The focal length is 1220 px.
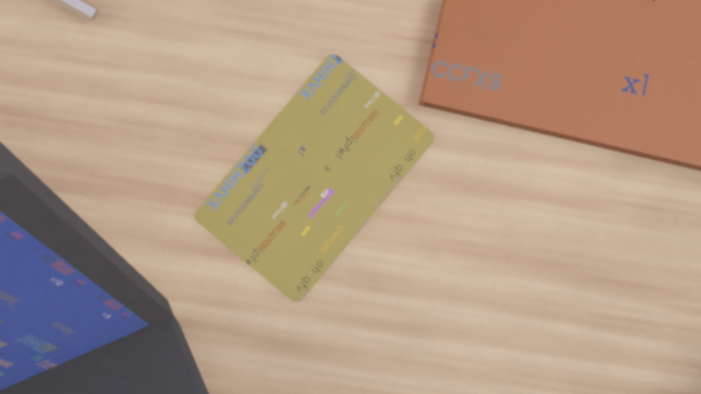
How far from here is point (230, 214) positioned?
18.62 inches

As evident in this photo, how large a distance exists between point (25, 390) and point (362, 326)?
13.0 cm

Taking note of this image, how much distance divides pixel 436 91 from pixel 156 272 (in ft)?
0.424

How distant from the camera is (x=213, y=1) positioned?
19.05 inches

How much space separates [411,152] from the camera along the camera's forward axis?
478 mm

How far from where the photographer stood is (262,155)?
0.476 metres

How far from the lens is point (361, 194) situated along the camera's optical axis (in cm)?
47.5

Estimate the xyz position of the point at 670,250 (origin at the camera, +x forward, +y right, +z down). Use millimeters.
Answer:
(477, 124, 21)

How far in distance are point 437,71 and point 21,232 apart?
0.730 ft

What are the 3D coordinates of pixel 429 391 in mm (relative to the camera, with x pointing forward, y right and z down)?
(468, 30, 75)

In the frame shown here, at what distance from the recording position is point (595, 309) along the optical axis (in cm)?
47.4

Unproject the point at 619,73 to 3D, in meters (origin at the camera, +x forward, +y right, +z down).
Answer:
(0.476, 0.104, -0.048)

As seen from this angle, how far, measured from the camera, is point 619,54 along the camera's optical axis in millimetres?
476

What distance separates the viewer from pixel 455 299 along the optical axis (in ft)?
1.550

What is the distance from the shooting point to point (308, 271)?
471 mm
